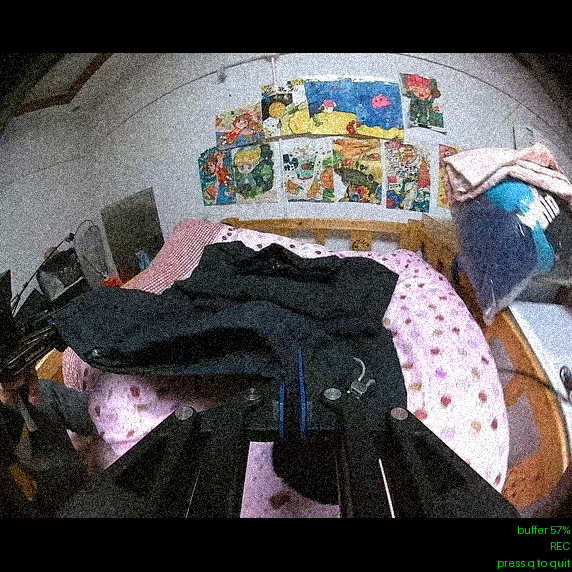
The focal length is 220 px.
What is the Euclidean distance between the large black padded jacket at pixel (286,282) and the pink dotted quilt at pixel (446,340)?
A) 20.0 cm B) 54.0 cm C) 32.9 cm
C)
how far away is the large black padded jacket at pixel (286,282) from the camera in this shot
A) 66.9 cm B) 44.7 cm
B)
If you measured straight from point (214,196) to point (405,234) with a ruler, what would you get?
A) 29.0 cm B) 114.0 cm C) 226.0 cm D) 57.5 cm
B)
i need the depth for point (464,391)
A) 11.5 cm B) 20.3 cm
B)
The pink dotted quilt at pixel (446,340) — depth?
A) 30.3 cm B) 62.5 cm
A)
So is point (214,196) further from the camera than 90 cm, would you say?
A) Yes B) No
A)
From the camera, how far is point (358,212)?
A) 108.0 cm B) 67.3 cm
A)
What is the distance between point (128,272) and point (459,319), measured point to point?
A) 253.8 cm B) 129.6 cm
A)
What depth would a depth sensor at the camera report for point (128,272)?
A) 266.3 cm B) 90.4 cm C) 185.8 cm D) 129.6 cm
C)
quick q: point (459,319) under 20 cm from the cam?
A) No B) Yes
A)
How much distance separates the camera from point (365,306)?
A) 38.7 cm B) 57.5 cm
A)
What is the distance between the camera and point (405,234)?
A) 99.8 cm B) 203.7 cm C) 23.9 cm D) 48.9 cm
A)
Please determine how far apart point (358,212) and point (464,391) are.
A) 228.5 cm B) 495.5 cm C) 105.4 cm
C)
